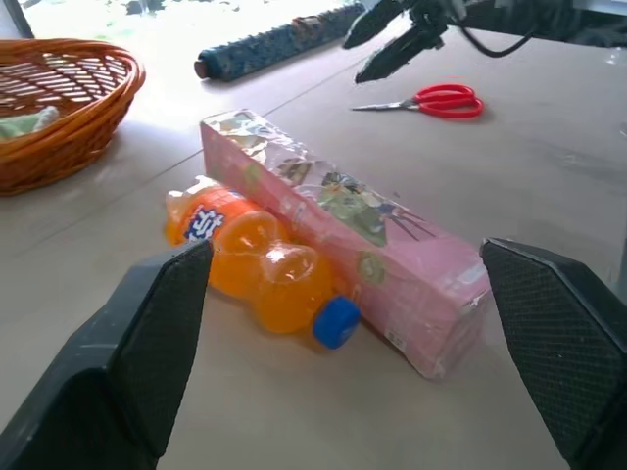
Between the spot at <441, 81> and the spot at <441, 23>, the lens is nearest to the spot at <441, 23>.
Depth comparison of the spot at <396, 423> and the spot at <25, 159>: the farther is the spot at <25, 159>.
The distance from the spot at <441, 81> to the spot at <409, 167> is 21.6 cm.
